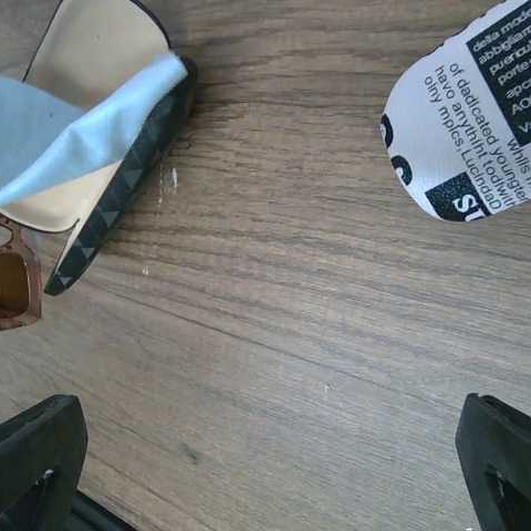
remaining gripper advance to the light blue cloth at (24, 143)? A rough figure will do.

Around 5 in.

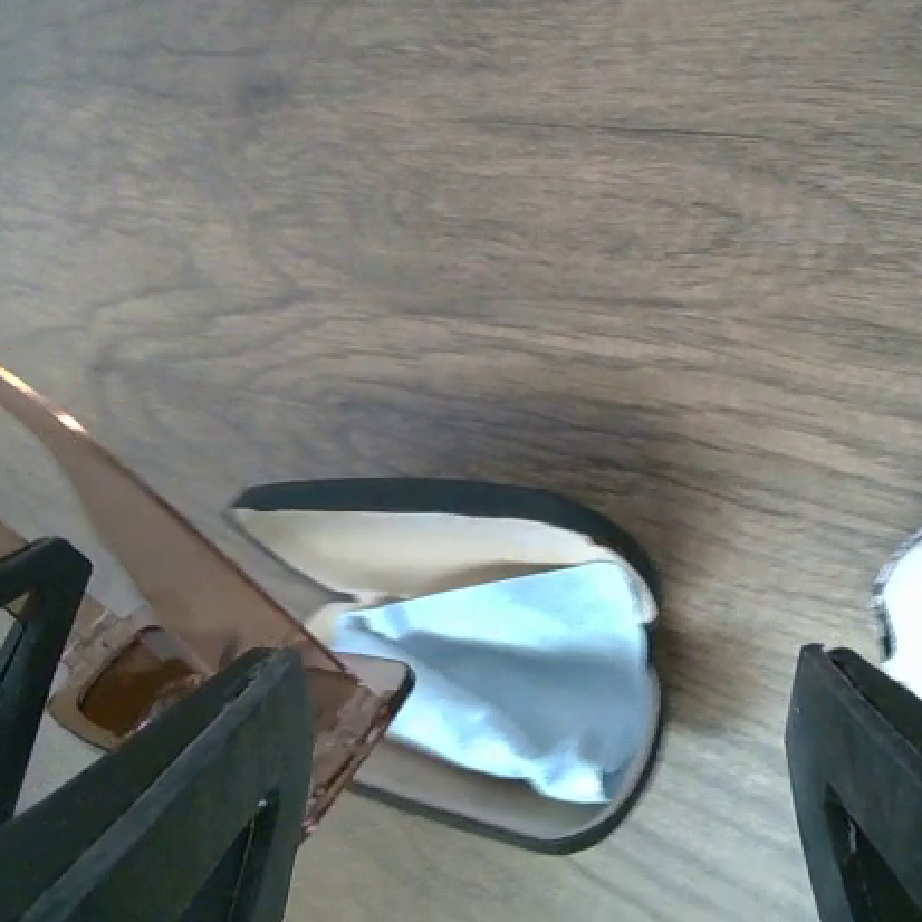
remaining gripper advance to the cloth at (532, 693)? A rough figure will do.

Around 5 in.

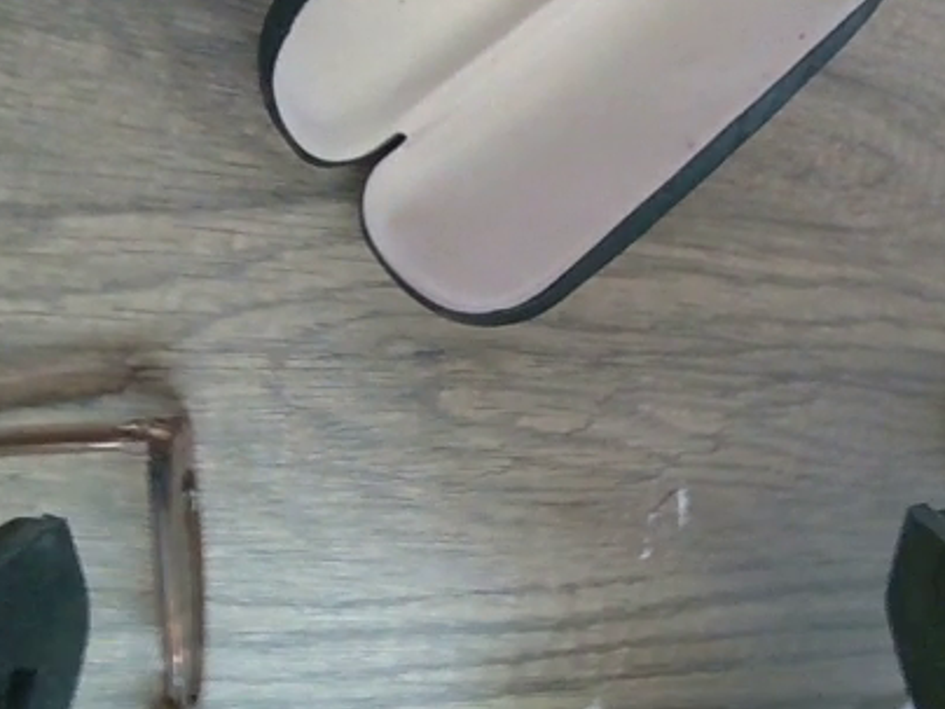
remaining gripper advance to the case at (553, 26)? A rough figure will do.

Around 7 in.

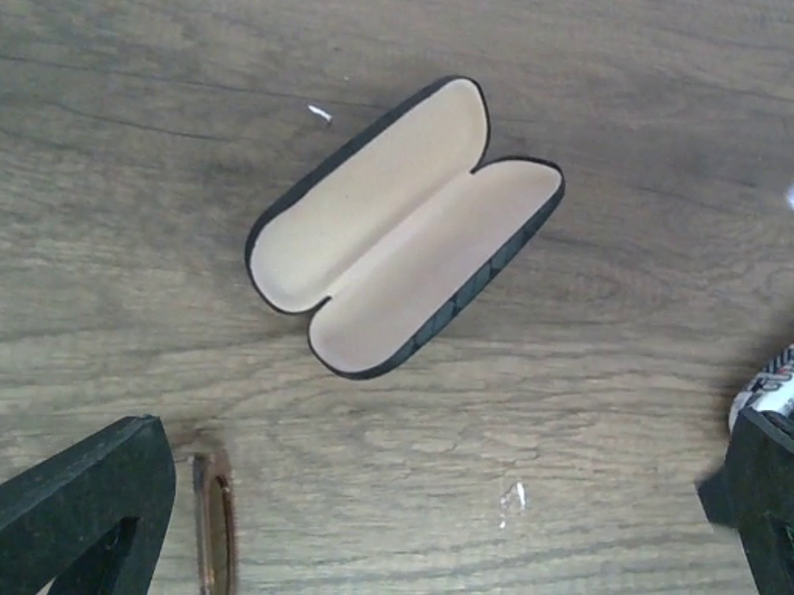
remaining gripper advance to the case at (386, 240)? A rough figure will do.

Around 9 in.

